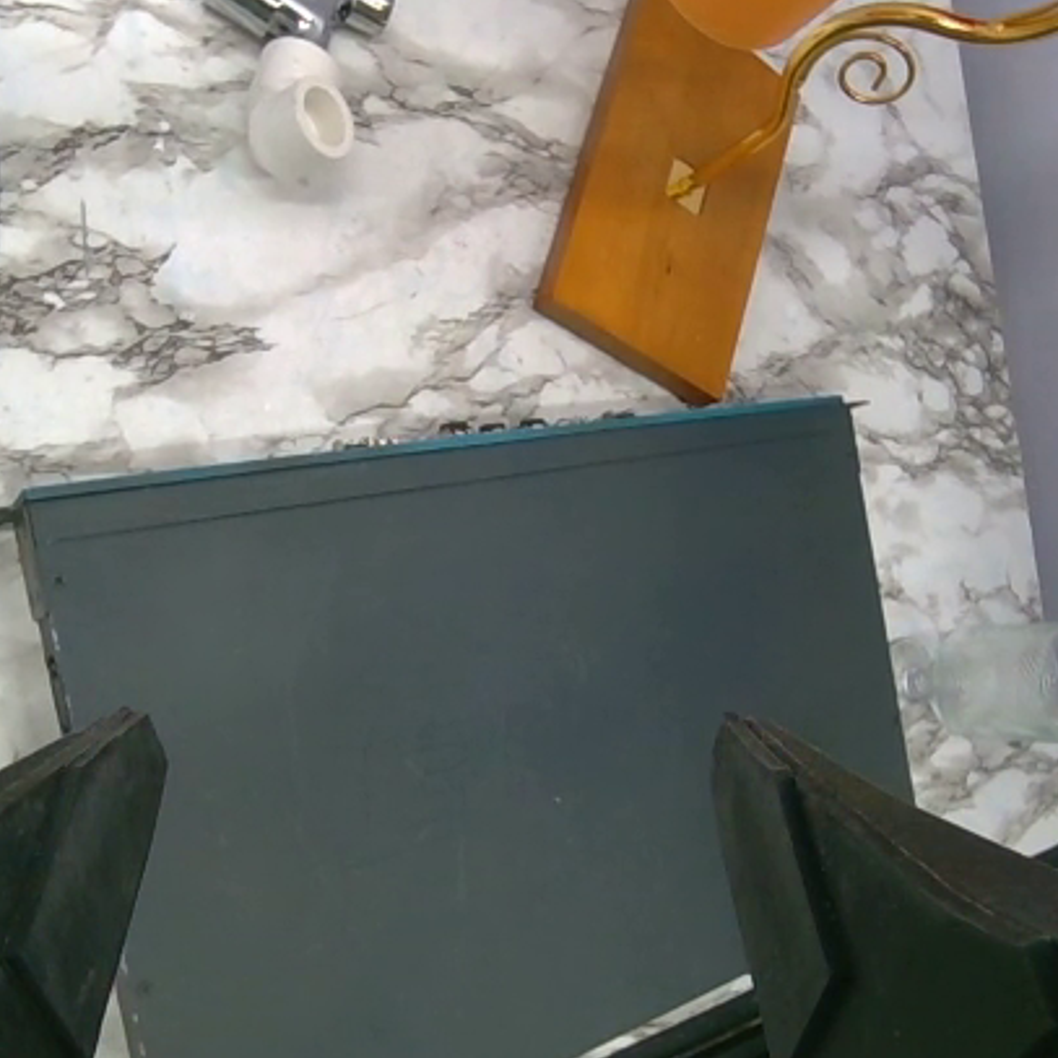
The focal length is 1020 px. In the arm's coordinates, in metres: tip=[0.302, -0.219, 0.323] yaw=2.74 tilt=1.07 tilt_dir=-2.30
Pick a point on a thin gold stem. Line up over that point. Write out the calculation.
Thin gold stem: pixel (877, 22)
Where the gripper would land: (81, 727)
Error right in the image ≈ 0.281 m
Error up in the image ≈ 0.298 m
Image right, in the arm's axes = (cos(yaw), sin(yaw)) = (cos(2.74), sin(2.74)) = (-0.920, 0.391)
Image up, in the arm's axes = (-sin(yaw), cos(yaw)) = (-0.391, -0.920)
Move = error right × image right + error up × image up = 0.281 × (-0.920, 0.391) + 0.298 × (-0.391, -0.920) = (-0.375, -0.164) m
Target = tip + move = (0.302, -0.219) + (-0.375, -0.164) = (-0.073, -0.383) m
Distance to move = √((-0.375)² + (-0.164)²) = 0.409 m
Already lined up (within 0.02 m)? 0.409 ≥ 0.02, so no
